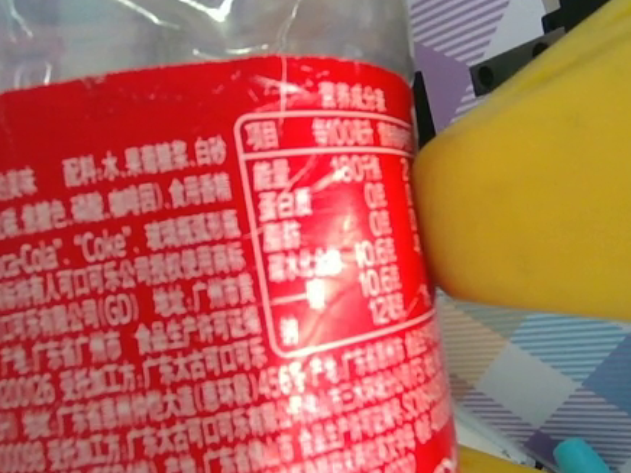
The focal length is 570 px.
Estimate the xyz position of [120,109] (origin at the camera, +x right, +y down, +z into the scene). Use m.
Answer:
(-0.016, -0.010, 0.045)

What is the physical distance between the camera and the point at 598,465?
64.3cm

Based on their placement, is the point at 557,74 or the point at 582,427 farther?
the point at 582,427

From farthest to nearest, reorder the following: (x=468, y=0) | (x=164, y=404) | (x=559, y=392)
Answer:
(x=559, y=392)
(x=468, y=0)
(x=164, y=404)

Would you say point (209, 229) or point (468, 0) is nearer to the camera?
point (209, 229)

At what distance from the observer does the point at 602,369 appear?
0.65 meters

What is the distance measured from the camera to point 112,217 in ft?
0.14

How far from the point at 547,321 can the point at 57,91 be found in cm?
68.2

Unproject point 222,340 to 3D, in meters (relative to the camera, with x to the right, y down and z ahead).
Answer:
(-0.007, 0.008, 0.045)

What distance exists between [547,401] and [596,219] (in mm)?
721

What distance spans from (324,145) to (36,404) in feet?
0.11

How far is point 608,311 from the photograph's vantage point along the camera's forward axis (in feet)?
0.17

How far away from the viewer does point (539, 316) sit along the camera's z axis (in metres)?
0.66

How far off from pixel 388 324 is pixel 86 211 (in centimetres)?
2.8

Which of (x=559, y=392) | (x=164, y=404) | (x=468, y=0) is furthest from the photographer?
(x=559, y=392)

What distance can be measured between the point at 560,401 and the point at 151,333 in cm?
73.4

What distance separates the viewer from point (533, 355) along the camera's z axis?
0.68m

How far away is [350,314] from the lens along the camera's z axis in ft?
0.16

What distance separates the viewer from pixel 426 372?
56 mm

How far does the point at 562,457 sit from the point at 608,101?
2.337 ft

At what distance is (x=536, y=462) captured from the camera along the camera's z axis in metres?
0.70

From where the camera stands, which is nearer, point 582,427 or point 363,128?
point 363,128

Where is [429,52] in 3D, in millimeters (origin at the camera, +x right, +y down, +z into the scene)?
(116, -191, 608)
